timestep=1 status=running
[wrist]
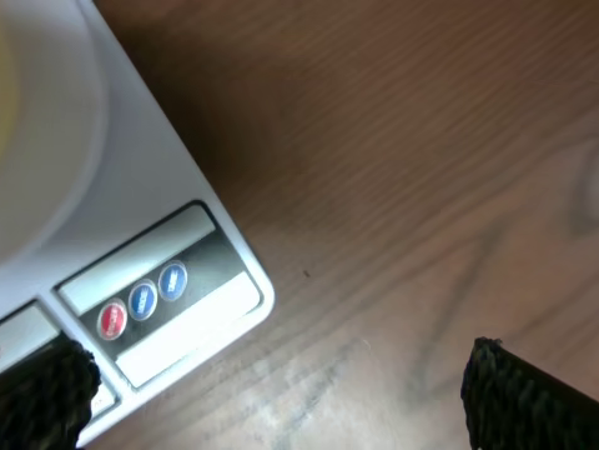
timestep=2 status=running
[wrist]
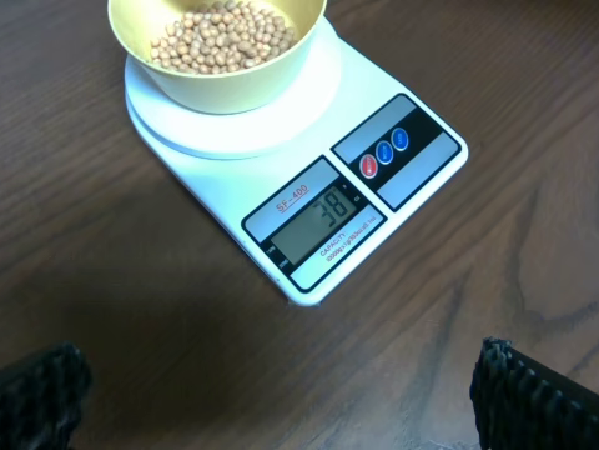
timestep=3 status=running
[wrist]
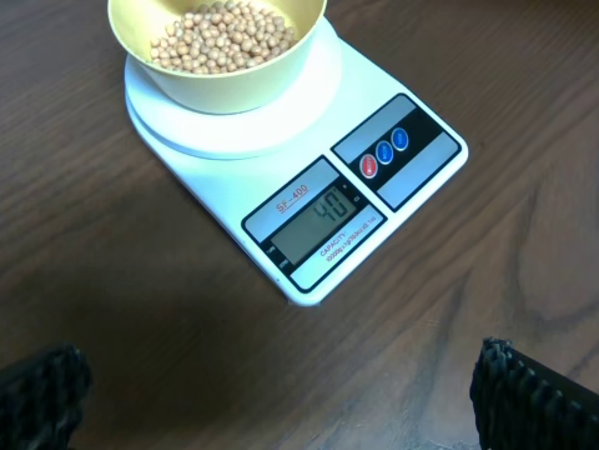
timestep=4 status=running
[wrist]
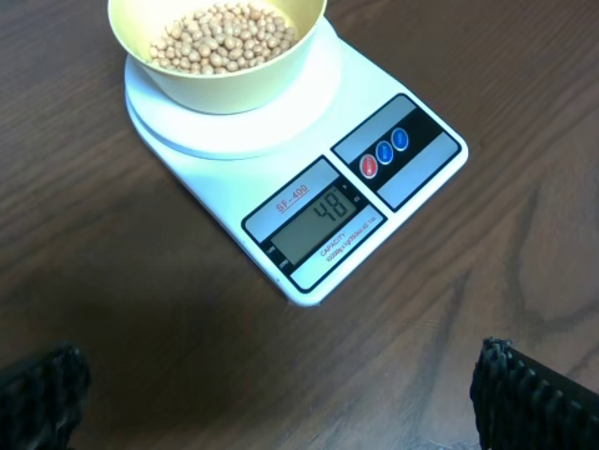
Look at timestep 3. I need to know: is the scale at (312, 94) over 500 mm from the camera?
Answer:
No.
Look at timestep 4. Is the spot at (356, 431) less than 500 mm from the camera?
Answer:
Yes.
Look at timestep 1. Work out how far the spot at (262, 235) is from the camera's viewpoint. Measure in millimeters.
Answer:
195 mm.
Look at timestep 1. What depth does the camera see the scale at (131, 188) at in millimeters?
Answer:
158 mm.
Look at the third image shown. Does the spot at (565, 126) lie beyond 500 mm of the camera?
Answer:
No.
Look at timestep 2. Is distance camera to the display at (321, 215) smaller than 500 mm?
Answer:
Yes.
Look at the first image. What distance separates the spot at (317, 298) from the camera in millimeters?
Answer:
Approximately 202 mm.
